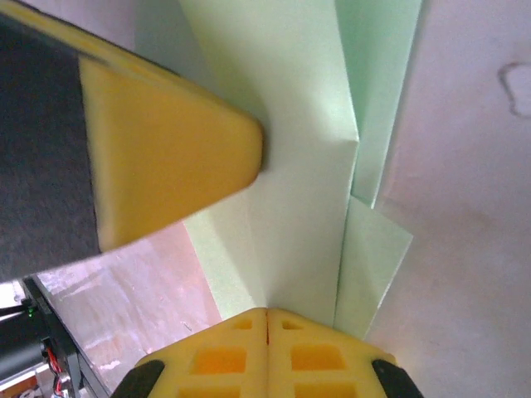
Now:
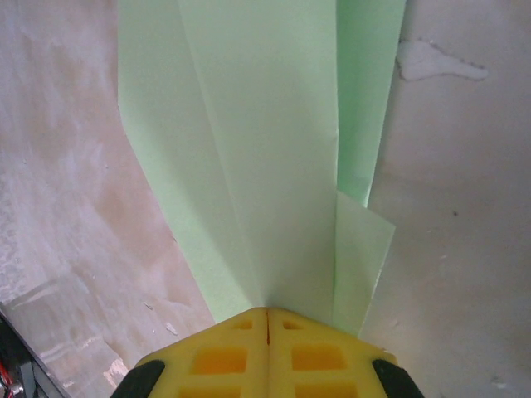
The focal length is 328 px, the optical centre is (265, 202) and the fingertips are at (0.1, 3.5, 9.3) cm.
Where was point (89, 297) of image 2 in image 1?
[129, 306]
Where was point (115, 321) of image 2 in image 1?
[154, 334]
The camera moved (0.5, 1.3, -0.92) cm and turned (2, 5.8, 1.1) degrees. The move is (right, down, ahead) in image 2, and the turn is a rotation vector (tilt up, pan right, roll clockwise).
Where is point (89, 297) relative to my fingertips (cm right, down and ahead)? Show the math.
Match in image 1: (129, 306)
Lens distortion: small
With the camera's turn undone = (129, 306) rotated by (-2, -5.8, -1.1) degrees = (89, 327)
Parallax in y = 327 - 297 = 30 px
Pixels from centre = 327 - 202 = 125 px
Depth = (focal length * move down - pixels from centre * move ahead) / parallax = (328 * 1.3 - 125 * (-0.92)) / 30 = (426.4 - (-115)) / 30 = 541.4 / 30 = 18.0 cm
Right of the camera ≈ -9.8 cm
Down from the camera ≈ 5.3 cm
Offset = (right, down, depth) - fingertips = (-9.8, 5.3, 18.0) - (0.1, 3.5, 9.3) = (-9.9, 1.8, 8.7) cm
Is that point where the fingertips would close? no
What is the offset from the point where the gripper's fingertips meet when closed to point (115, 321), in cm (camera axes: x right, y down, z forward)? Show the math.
Match in image 1: (154, 334)
Lens distortion: small
With the camera's turn undone = (154, 334) rotated by (-2, -5.8, -1.1) degrees = (116, 356)
Parallax in y = 356 - 321 = 35 px
Pixels from centre = 356 - 202 = 154 px
Depth = (focal length * move down - pixels from centre * move ahead) / parallax = (328 * 1.3 - 154 * (-0.92)) / 35 = (426.4 - (-141.68)) / 35 = 568.08 / 35 = 16.2 cm
Right of the camera = (x - centre x) * depth / focal length = (115 - 265) * 16.2 / 328 = -7.4 cm
Down from the camera = (y - centre y) * depth / focal length = (321 - 202) * 16.2 / 328 = 5.9 cm
Offset = (right, down, depth) - fingertips = (-7.4, 5.9, 16.2) - (0.1, 3.5, 9.3) = (-7.5, 2.4, 6.9) cm
Is that point where the fingertips would close? no
